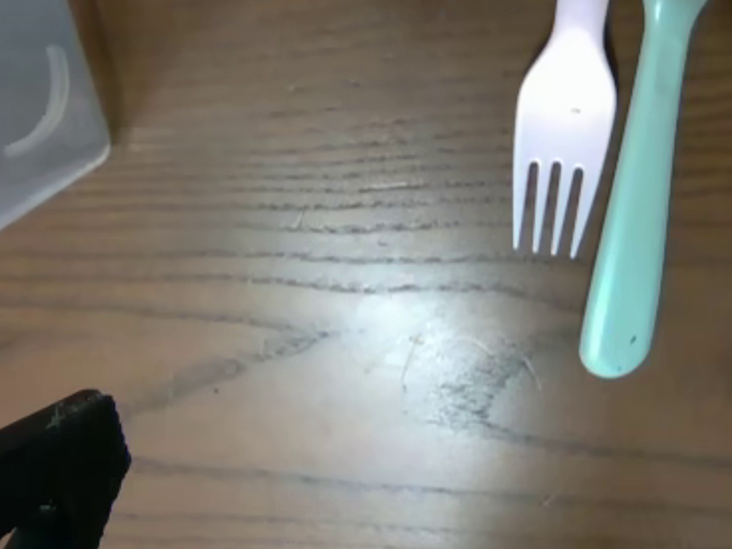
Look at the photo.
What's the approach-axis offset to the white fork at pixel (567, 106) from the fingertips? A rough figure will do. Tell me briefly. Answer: Looks like 9cm.
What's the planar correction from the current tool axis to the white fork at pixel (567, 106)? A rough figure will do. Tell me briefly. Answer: It's 4cm to the right and 3cm up.
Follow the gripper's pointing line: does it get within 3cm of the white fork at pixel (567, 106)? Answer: No
